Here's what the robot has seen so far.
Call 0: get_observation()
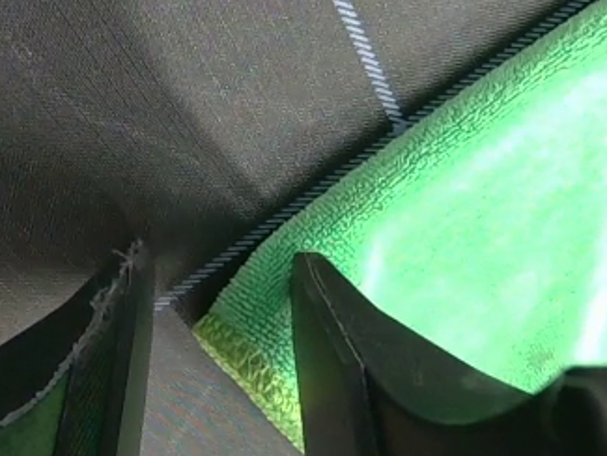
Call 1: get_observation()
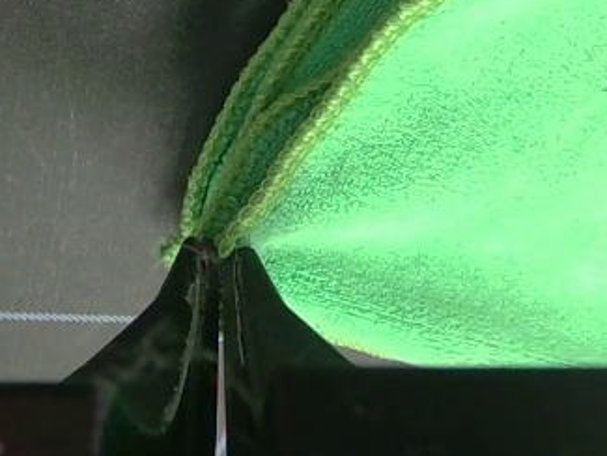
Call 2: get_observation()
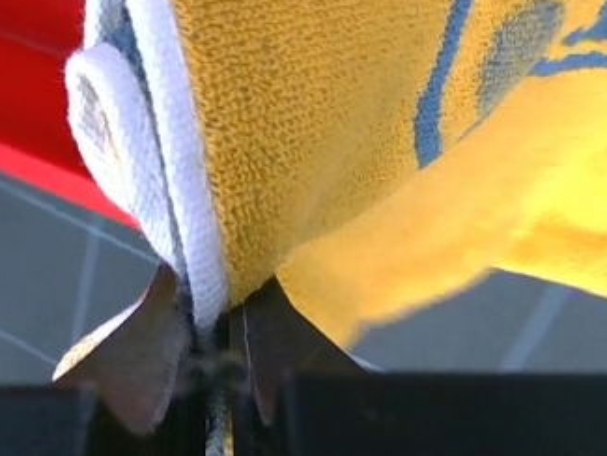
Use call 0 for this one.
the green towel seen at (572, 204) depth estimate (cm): 18.8
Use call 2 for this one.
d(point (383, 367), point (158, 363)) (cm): 28.2
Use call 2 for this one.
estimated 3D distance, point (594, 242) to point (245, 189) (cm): 15.9
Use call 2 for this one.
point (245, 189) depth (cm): 10.5
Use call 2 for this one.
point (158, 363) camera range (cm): 8.7
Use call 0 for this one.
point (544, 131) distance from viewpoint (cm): 16.8
